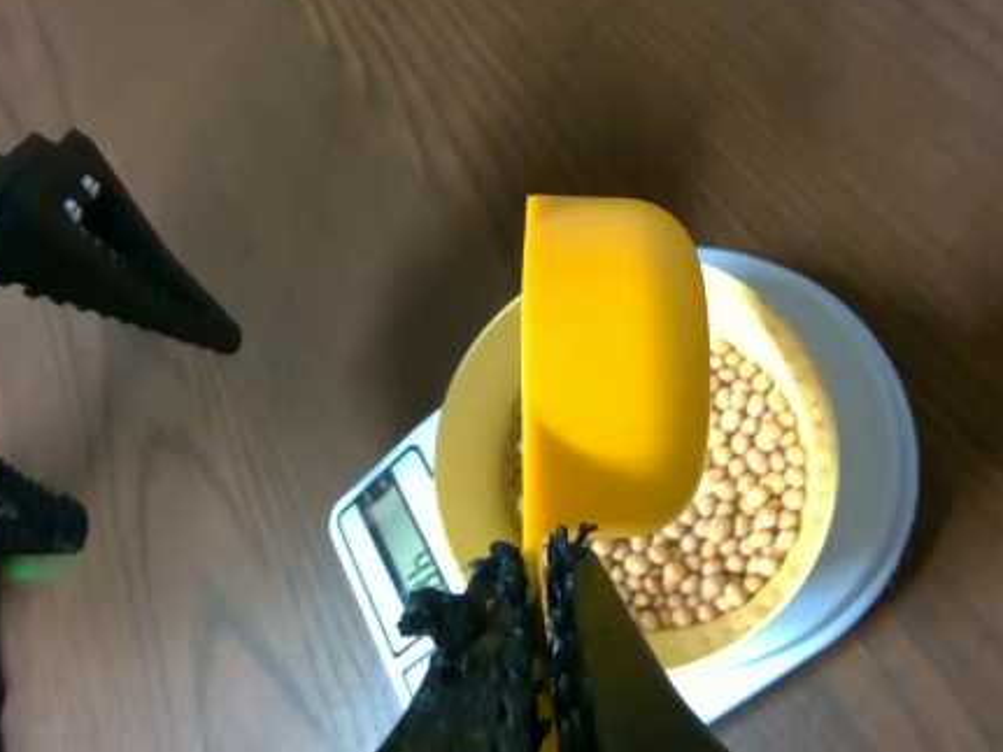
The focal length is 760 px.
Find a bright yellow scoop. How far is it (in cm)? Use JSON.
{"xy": [613, 285], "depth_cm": 12.4}
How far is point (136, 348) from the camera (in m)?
0.457
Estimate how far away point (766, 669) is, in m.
0.234
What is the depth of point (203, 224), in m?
0.461
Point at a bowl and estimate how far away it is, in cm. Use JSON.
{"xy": [480, 410], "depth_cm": 24.7}
